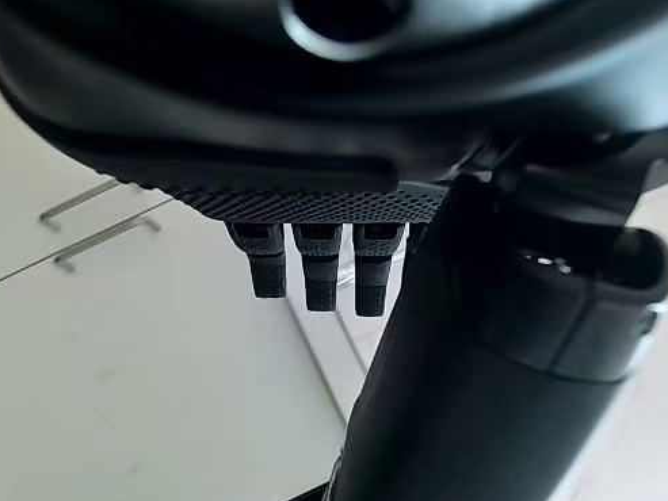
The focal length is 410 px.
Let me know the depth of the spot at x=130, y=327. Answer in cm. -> 51.6 cm
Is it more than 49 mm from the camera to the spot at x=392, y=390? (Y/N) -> Y
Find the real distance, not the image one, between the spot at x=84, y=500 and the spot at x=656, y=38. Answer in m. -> 0.627 m
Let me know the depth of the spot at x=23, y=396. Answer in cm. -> 50.3 cm
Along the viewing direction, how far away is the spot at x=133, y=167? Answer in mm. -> 64 mm
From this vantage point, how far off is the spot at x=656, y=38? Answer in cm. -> 4.3 cm
